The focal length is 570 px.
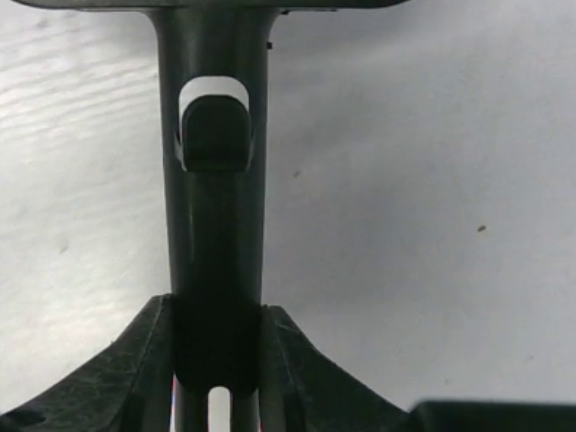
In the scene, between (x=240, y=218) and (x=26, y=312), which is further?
(x=26, y=312)

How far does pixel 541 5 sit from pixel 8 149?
0.559ft

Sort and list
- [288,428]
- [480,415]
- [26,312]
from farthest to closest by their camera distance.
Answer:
1. [26,312]
2. [288,428]
3. [480,415]

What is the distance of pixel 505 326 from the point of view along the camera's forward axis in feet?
0.67

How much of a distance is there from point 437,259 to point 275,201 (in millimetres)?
58

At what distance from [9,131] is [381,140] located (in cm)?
11.7

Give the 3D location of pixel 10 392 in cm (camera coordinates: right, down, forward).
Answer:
(-9.6, 6.1, 18.7)

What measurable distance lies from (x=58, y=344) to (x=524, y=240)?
160mm

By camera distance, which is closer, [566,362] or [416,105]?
[416,105]

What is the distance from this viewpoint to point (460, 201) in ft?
0.63

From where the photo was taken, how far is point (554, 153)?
193 millimetres

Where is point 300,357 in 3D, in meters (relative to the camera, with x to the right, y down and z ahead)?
(0.002, 0.025, 0.103)

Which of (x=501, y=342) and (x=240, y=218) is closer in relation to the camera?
(x=240, y=218)

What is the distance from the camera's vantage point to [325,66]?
0.590 feet

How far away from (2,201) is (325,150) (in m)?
0.10

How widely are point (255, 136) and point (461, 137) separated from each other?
0.09 m

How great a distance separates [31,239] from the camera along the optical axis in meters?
0.18

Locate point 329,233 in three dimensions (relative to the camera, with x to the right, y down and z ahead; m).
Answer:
(0.013, 0.006, 0.190)

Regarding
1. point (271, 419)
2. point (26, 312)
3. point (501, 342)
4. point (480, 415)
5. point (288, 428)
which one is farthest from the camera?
point (501, 342)

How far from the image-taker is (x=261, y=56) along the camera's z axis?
0.386ft

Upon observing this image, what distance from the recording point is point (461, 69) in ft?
0.61

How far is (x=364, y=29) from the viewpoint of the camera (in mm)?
179

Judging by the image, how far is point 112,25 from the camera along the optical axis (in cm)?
17.0
